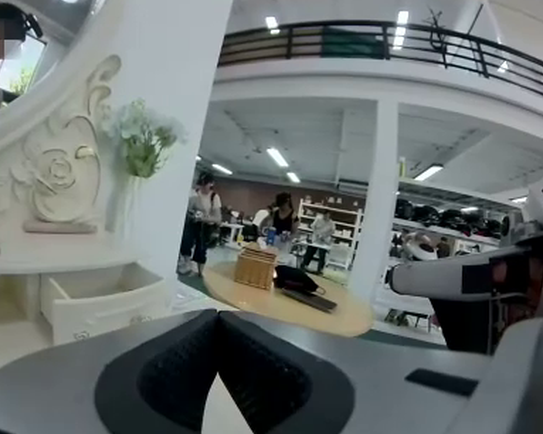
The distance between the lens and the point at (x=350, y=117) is 2.8 meters.
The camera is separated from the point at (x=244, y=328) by 0.1 meters.
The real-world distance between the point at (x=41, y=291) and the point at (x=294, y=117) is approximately 3.6 meters.
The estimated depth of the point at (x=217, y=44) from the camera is 0.6 meters.
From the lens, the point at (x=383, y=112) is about 2.2 meters away.
